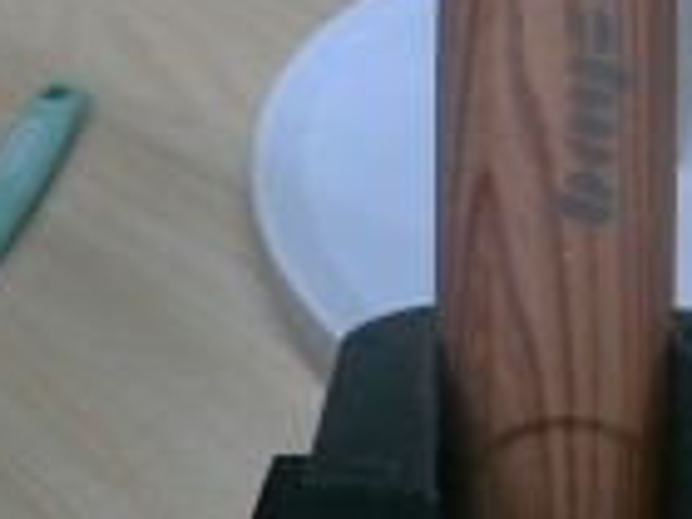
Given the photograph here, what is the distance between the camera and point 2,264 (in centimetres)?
27.7

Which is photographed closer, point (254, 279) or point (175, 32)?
point (254, 279)

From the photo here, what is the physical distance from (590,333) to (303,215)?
0.186 m

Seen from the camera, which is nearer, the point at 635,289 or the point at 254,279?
the point at 635,289

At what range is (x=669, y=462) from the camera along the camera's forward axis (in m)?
0.086

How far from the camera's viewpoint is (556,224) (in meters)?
0.084

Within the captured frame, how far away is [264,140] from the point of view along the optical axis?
0.941ft

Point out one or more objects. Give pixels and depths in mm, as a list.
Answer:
- handle [561,160]: 85 mm

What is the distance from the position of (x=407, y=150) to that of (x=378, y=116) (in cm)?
1.6

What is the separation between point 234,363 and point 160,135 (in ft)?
0.288

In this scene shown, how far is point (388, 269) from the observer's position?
0.253m

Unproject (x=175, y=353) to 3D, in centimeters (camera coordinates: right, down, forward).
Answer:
(-3.9, 2.2, 25.2)

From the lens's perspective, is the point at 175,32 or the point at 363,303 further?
the point at 175,32

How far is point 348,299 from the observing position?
0.246 metres

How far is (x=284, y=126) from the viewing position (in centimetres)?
29.1

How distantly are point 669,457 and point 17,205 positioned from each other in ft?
0.743

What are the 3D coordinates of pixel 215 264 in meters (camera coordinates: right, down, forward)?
(-0.032, 0.002, 0.273)

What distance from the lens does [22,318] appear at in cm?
26.4
